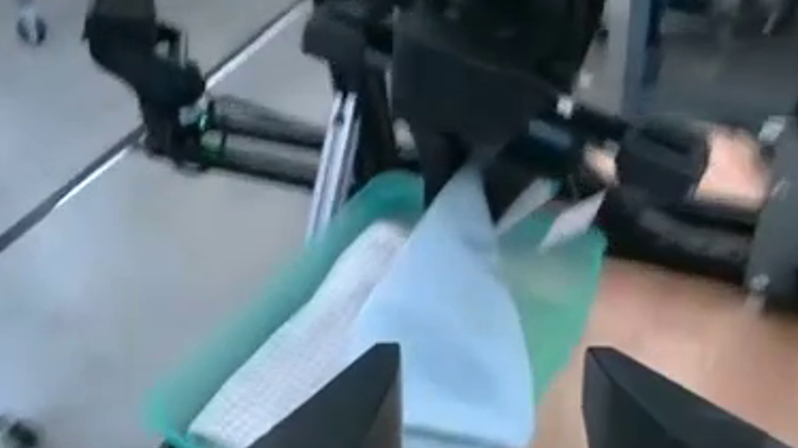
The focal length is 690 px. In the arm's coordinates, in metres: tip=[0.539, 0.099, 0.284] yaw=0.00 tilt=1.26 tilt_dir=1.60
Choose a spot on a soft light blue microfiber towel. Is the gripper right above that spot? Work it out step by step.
Soft light blue microfiber towel: at (438, 308)
Spot straight below the gripper: below the image
Error right in the image ≈ -0.018 m
Error up in the image ≈ 0.157 m
Image right, in the arm's axes = (cos(yaw), sin(yaw)) = (cos(0.00), sin(0.00)) = (1.000, 0.000)
Image up, in the arm's axes = (-sin(yaw), cos(yaw)) = (0.000, 1.000)
Move = error right × image right + error up × image up = -0.018 × (1.000, 0.000) + 0.157 × (0.000, 1.000) = (-0.018, 0.157) m
New position = tip + move = (0.539, 0.099) + (-0.018, 0.157) = (0.521, 0.256) m
Length of the move = √((-0.018)² + 0.157²) = 0.158 m
Lined up (within 0.02 m)? 0.158 ≥ 0.02, so no
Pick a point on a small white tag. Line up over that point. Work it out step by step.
Small white tag: at (570, 225)
Spot straight below the gripper: below the image
Error right in the image ≈ 0.057 m
Error up in the image ≈ 0.260 m
Image right, in the arm's axes = (cos(yaw), sin(yaw)) = (cos(0.00), sin(0.00)) = (1.000, 0.000)
Image up, in the arm's axes = (-sin(yaw), cos(yaw)) = (0.000, 1.000)
Move = error right × image right + error up × image up = 0.057 × (1.000, 0.000) + 0.260 × (0.000, 1.000) = (0.057, 0.260) m
New position = tip + move = (0.539, 0.099) + (0.057, 0.260) = (0.596, 0.359) m
Length of the move = √(0.057² + 0.260²) = 0.266 m
Lined up before the move (within 0.02 m)? 0.266 ≥ 0.02, so no
